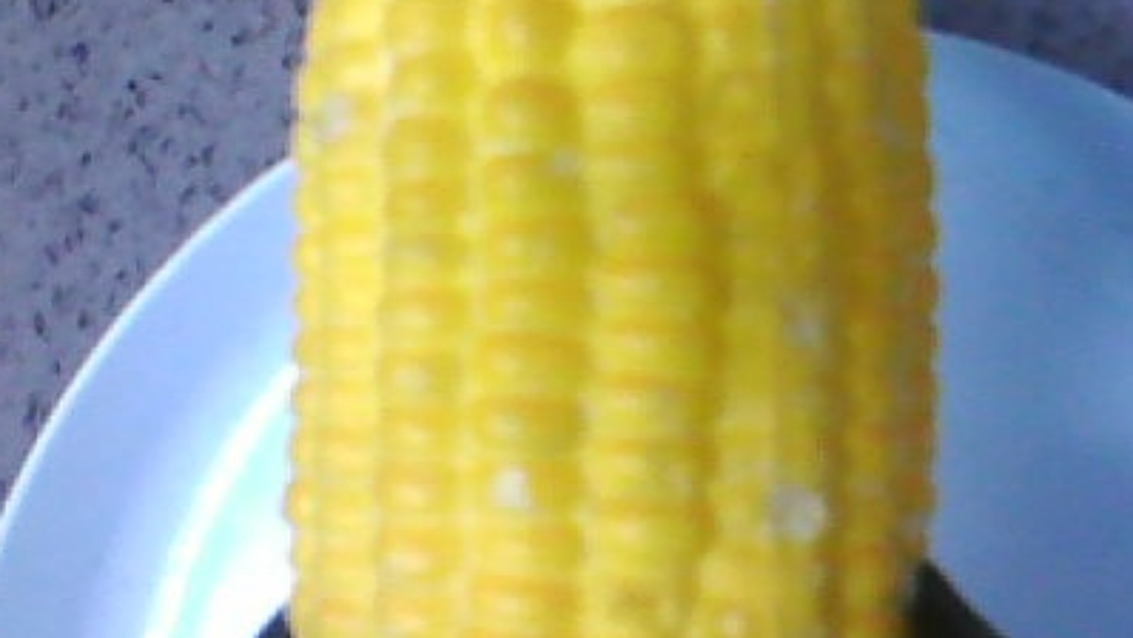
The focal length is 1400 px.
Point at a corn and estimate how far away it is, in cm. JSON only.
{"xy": [610, 491], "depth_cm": 8.8}
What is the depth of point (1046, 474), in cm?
16.6
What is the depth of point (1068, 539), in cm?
16.5
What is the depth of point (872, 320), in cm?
9.8
